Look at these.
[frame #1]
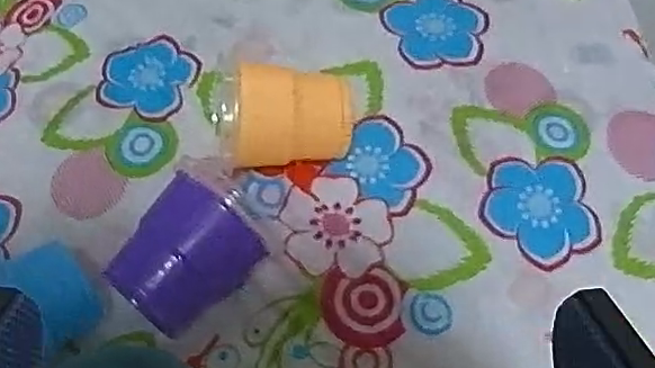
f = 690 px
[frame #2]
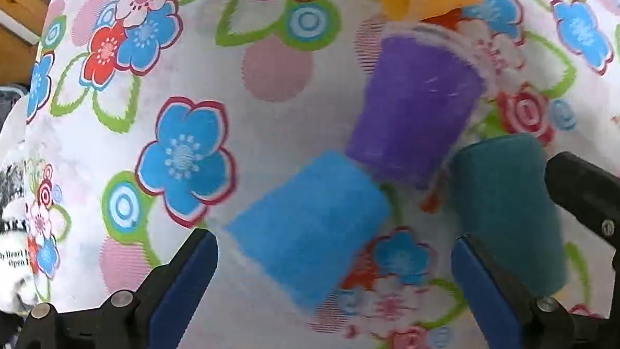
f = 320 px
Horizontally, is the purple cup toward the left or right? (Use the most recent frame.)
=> Right.
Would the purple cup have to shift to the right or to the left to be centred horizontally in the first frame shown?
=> Right.
